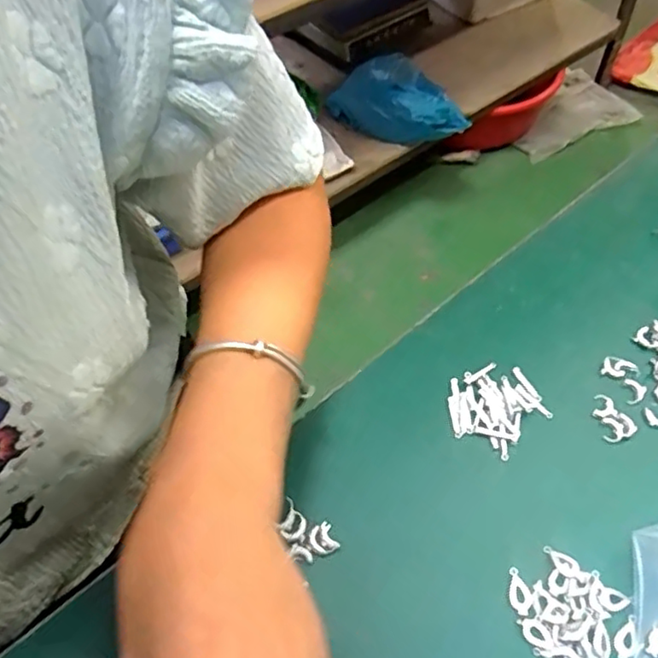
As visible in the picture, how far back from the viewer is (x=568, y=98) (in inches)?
63.14

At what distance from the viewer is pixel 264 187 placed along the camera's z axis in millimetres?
316

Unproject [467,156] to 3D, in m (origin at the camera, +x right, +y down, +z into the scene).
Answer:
(0.337, -0.420, 1.495)

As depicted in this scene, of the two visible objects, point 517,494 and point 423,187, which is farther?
point 423,187

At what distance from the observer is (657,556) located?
0.299 metres

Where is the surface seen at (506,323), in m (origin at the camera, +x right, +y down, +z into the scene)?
(0.114, -0.004, 0.395)

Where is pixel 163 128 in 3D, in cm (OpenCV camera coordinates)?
(-6.4, -7.8, 24.2)

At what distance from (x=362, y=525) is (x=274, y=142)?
198 millimetres

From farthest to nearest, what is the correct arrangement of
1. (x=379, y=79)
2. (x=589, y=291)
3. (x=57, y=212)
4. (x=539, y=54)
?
(x=539, y=54) → (x=379, y=79) → (x=589, y=291) → (x=57, y=212)

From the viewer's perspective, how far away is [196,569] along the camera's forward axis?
0.207 metres

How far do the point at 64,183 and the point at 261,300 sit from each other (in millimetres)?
121

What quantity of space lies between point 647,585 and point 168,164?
0.954 ft

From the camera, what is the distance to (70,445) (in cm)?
24.8

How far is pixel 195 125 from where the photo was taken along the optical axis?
24.2 cm

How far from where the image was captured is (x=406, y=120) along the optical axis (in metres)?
1.227

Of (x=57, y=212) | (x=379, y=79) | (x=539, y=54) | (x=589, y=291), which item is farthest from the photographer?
(x=539, y=54)

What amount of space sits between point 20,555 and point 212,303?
0.150 metres

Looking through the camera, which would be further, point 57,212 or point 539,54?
point 539,54

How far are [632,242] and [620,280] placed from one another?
0.125 feet

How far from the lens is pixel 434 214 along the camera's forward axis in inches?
57.42

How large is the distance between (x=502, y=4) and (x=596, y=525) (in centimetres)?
148.1

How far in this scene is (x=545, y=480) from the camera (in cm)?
33.1

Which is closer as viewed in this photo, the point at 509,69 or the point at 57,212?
the point at 57,212
